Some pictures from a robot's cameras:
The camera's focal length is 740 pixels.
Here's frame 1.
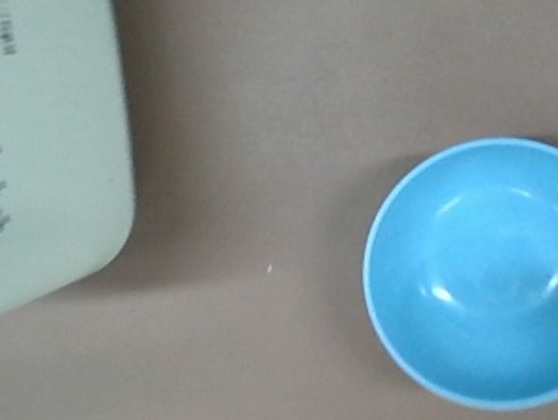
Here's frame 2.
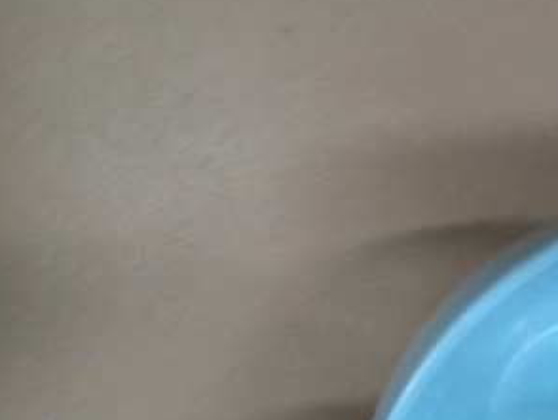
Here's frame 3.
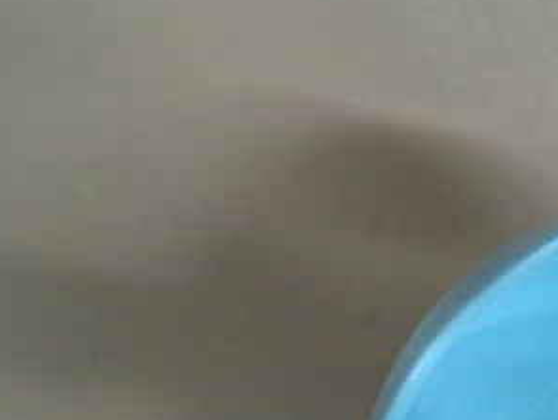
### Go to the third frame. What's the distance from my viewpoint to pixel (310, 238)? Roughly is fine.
Looks like 9 inches.

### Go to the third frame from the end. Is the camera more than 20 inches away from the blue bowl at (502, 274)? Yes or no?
no

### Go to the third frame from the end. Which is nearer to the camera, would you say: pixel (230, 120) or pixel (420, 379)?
It's pixel (420, 379).

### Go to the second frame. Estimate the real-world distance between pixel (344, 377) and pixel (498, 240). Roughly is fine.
2 inches or so.

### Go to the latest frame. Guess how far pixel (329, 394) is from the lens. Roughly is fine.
Estimated at 10 inches.

